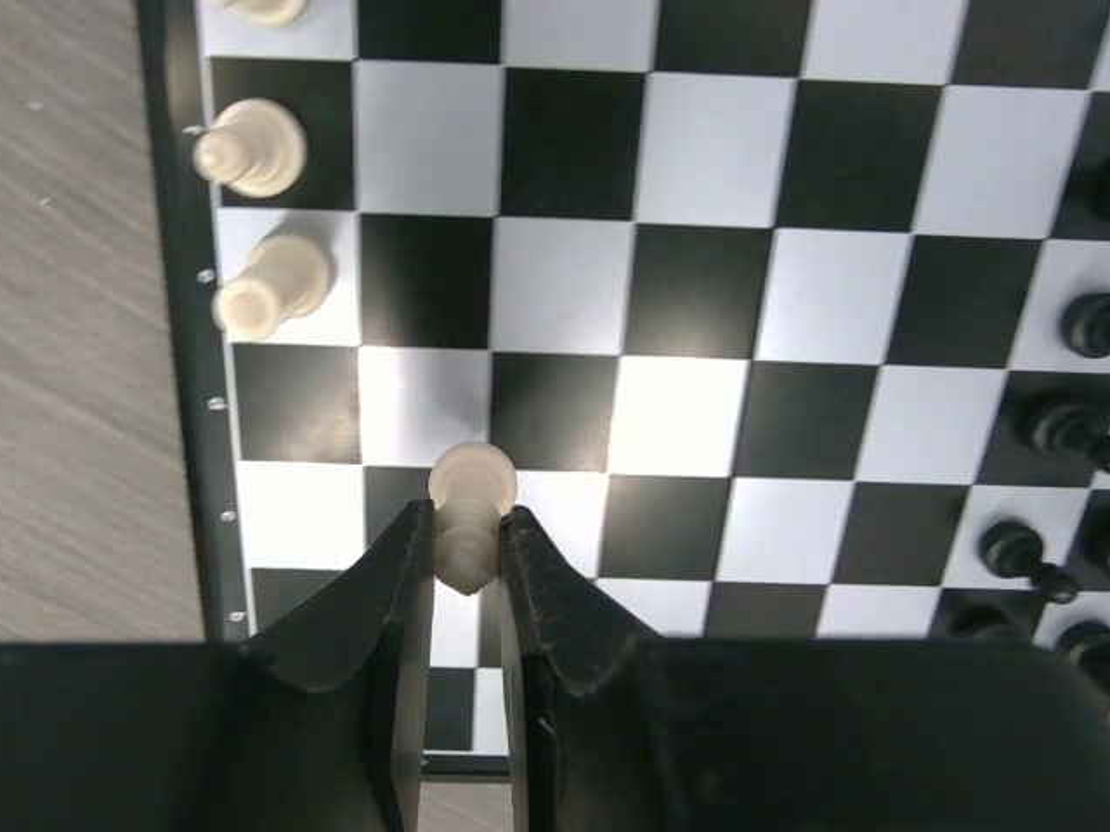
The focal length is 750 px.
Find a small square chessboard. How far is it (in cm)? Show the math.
Position in the image: (689, 295)
Edges: (174, 336), (1058, 336)
Size in pixels = 1058 - 174 = 884 px
Actual size ~ 21.5 cm
Distance from the camera = focal length * actual size / size in pixels = 750 * 21.5 / 884 = 18.2 cm
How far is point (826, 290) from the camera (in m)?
0.176
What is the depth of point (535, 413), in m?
0.188
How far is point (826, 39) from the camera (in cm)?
15.7
